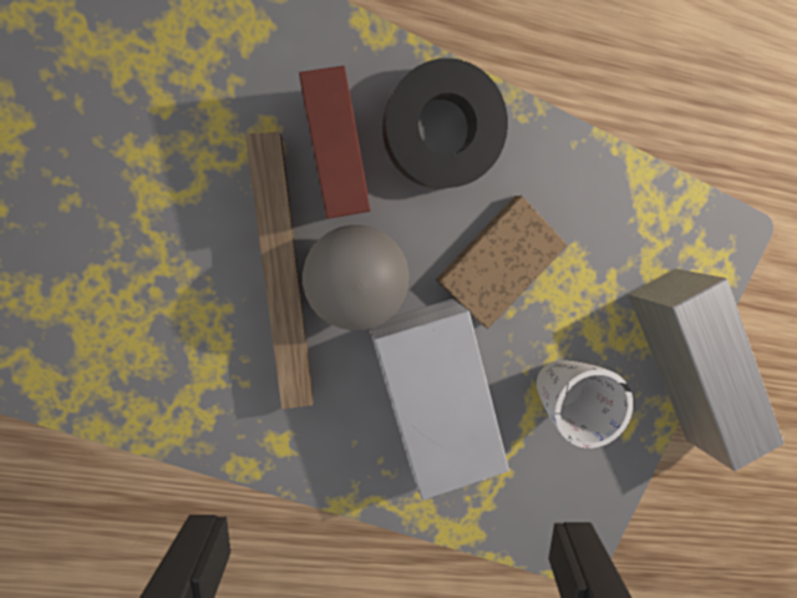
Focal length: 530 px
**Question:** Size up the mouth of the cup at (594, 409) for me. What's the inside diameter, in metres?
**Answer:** 0.040

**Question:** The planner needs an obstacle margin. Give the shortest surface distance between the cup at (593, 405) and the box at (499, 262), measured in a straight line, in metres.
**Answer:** 0.046

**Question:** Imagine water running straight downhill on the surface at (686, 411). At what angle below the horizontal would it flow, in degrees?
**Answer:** 90

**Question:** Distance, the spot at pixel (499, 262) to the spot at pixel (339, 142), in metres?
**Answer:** 0.117

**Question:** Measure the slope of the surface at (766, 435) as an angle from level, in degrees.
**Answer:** 0

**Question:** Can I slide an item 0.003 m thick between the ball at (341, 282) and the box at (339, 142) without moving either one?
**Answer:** yes

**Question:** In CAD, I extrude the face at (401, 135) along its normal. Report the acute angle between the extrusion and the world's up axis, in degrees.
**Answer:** 0

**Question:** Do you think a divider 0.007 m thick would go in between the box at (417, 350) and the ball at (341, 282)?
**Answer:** no

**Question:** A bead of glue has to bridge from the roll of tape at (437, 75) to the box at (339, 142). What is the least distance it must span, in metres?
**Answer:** 0.018

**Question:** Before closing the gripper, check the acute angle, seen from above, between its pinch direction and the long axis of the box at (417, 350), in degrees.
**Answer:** 73

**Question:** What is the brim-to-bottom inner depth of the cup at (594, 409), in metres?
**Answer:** 0.039

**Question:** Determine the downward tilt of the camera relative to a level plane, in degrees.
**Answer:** 77

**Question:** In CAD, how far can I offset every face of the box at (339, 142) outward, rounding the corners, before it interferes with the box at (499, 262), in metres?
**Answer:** 0.059

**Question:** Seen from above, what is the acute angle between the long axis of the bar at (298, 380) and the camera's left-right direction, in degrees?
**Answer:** 85

